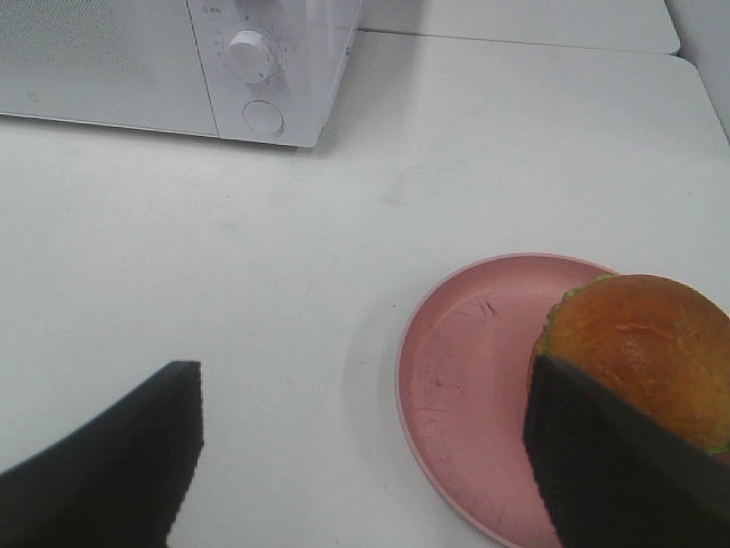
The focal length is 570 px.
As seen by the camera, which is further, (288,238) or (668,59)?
(668,59)

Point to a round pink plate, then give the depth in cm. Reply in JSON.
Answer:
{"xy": [457, 387], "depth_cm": 38.0}

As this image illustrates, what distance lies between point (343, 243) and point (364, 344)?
0.321 feet

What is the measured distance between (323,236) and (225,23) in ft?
0.59

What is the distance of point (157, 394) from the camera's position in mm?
98

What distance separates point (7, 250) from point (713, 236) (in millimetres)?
577

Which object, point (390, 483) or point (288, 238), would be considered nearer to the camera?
point (390, 483)

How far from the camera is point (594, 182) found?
0.52 m

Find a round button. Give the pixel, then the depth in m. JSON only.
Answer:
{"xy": [265, 118], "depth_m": 0.503}

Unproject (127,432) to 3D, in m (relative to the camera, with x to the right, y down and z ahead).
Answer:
(-0.036, 0.027, 0.087)

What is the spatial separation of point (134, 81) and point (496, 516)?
43.9 centimetres

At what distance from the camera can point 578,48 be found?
2.205 ft

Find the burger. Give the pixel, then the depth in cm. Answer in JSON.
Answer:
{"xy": [643, 344], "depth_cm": 28.3}

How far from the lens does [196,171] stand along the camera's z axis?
0.53m

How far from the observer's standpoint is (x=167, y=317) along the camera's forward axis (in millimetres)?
421

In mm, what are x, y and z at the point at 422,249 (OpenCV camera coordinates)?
(47, -3, 465)

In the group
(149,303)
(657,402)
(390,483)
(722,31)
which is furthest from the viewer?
(722,31)

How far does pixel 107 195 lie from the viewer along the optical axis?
0.50 metres

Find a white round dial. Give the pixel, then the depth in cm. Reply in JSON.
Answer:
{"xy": [250, 55], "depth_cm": 43.9}

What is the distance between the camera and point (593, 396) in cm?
9.9

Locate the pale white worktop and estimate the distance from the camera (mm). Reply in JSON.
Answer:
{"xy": [227, 263], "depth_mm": 454}

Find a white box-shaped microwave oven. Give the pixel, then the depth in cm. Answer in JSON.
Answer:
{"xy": [171, 62], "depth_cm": 47.5}

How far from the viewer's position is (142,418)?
0.09 metres
